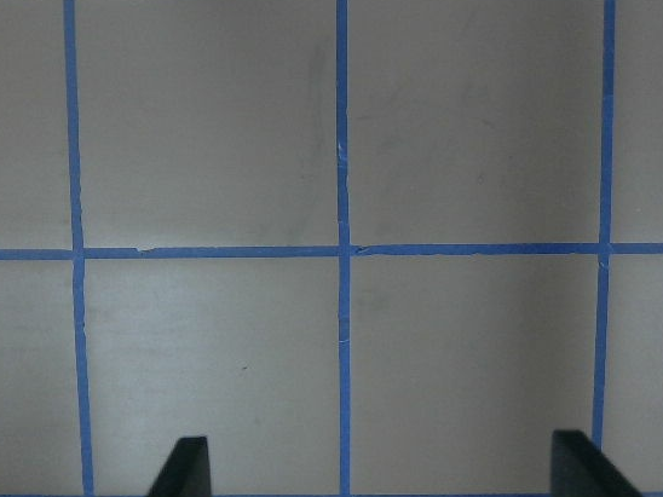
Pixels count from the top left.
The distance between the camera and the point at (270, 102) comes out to 0.500 m.
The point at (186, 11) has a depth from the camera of 0.494 m.
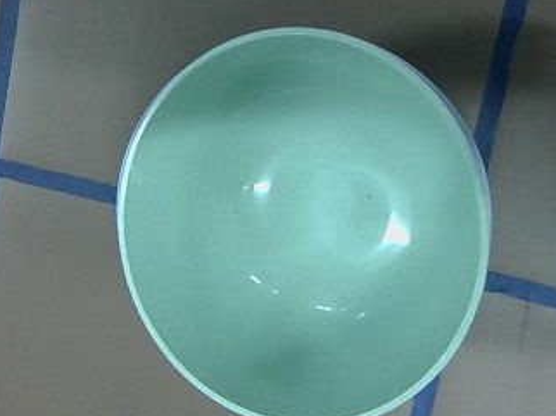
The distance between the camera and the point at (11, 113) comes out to 0.417 m.
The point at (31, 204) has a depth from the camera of 0.426 m.
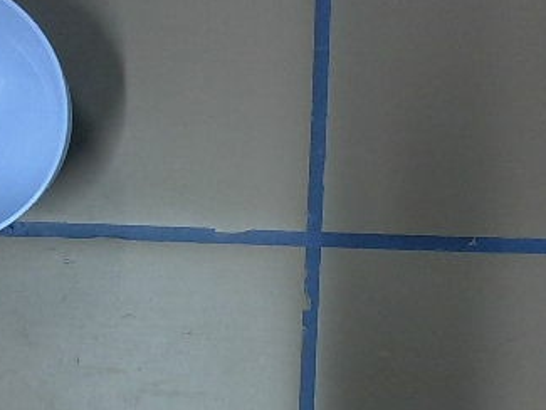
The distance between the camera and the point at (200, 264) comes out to 0.504 m.
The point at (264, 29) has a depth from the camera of 0.497 m.
